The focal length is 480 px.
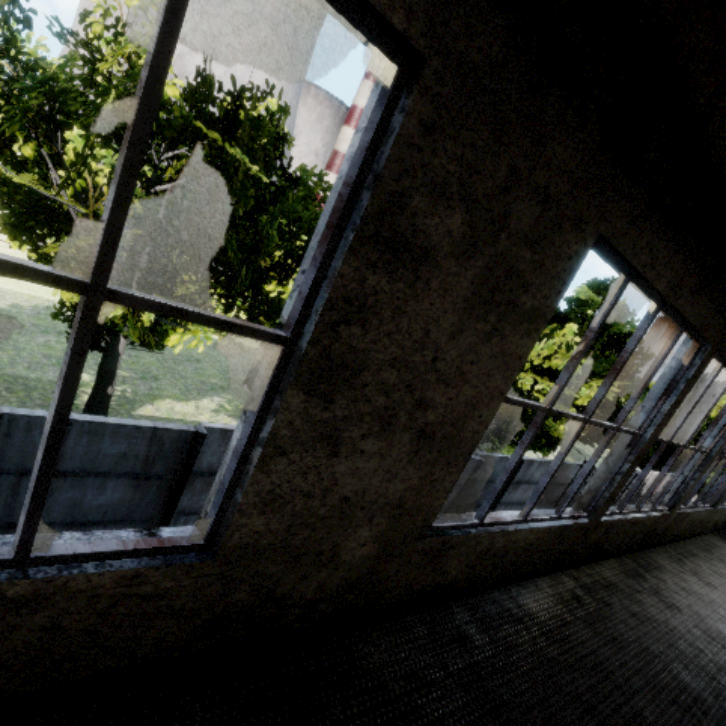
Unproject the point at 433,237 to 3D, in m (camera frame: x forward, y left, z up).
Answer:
(2.58, -0.35, 0.63)

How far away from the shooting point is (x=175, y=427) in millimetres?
7404

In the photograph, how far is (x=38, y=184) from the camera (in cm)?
975

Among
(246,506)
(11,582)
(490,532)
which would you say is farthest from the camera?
(490,532)

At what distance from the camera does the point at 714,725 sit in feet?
16.4

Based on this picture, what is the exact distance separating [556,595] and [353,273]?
5715 mm

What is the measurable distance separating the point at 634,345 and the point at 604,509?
2.91 meters

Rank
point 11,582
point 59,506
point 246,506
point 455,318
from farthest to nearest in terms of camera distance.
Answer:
point 59,506, point 455,318, point 246,506, point 11,582

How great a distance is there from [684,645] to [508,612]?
3.11 m

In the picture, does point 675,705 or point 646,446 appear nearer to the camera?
point 675,705

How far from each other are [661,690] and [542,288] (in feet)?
15.9

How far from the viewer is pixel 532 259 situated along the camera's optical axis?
3.19 m

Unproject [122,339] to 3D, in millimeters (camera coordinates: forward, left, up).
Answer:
(12848, 6603, 615)

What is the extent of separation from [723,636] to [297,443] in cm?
837

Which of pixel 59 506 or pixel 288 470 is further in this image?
pixel 59 506

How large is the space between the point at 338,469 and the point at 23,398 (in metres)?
13.9

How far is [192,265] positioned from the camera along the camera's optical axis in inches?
422

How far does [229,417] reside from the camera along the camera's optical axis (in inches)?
712

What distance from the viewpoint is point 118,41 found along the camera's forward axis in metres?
10.1

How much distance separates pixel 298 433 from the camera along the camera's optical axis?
2577 millimetres

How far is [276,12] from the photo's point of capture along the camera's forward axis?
211 ft

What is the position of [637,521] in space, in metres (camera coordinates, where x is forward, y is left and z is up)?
(8.24, -4.58, -2.69)

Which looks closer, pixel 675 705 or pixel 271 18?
pixel 675 705
